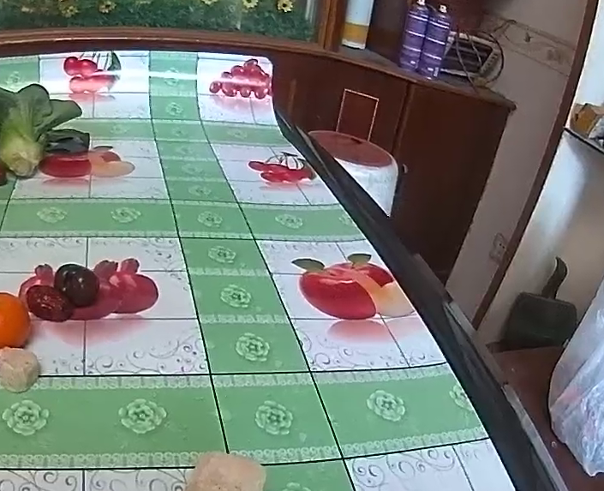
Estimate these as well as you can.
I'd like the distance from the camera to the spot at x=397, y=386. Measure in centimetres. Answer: 30.1 centimetres.
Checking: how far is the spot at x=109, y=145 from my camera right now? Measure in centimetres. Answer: 51.5 centimetres.
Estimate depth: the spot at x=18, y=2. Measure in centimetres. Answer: 112.2 centimetres.
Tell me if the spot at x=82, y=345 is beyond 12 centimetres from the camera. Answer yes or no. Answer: Yes.
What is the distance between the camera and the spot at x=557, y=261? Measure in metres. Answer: 1.330 metres.
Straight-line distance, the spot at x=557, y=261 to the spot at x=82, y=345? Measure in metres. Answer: 1.347 metres.
